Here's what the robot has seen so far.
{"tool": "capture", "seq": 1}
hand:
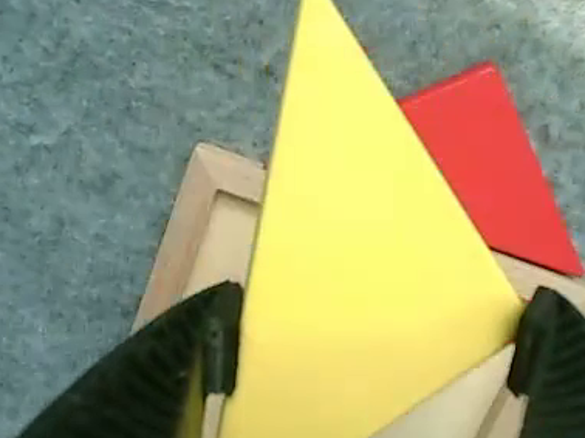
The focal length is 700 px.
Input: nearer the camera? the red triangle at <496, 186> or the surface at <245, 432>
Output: the surface at <245, 432>
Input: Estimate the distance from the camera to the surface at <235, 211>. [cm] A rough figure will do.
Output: 20 cm
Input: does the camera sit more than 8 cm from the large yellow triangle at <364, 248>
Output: yes
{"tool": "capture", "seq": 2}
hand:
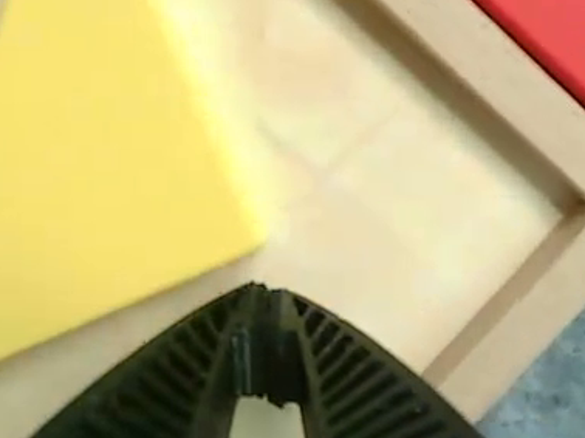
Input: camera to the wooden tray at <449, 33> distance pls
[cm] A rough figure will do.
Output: 11 cm
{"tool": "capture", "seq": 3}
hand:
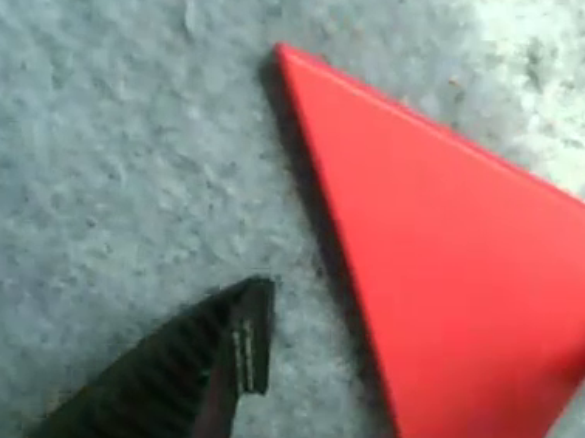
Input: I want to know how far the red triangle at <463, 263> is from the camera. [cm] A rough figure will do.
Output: 11 cm
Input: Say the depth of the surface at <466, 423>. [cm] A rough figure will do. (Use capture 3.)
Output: 12 cm
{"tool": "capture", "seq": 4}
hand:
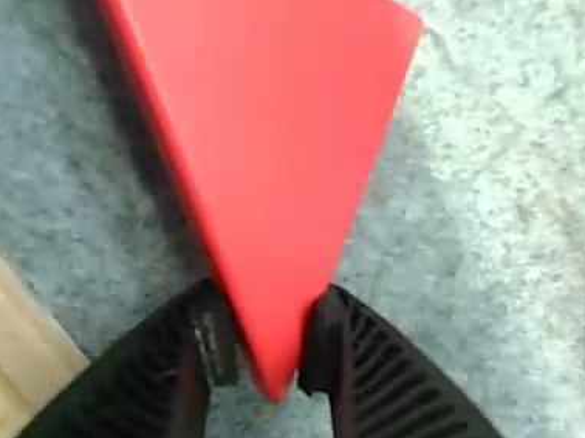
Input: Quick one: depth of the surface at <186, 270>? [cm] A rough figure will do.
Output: 13 cm
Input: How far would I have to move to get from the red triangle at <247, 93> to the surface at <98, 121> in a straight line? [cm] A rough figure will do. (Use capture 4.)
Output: 4 cm
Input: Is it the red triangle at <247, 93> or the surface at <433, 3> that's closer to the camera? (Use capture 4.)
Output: the red triangle at <247, 93>
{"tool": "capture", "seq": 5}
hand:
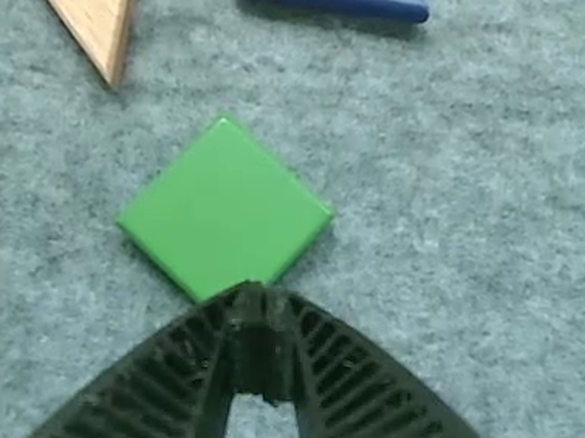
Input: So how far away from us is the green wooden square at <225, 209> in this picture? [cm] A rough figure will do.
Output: 16 cm
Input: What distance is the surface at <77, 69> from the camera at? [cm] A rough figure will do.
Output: 17 cm
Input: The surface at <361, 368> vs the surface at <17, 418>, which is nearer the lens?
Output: the surface at <361, 368>
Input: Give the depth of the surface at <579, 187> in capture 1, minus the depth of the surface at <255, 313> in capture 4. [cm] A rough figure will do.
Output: 9 cm
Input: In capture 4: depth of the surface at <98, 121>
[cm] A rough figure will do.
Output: 12 cm
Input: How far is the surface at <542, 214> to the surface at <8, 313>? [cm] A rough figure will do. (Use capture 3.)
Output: 9 cm
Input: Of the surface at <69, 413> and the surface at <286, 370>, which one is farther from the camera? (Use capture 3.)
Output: the surface at <286, 370>
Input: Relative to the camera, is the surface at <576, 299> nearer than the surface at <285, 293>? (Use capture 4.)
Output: no
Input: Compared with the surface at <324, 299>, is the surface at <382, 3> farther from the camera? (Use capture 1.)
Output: yes
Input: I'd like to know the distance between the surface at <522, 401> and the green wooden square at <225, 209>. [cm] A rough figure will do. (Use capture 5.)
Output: 8 cm
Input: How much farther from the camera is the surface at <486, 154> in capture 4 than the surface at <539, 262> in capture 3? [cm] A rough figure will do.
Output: 2 cm
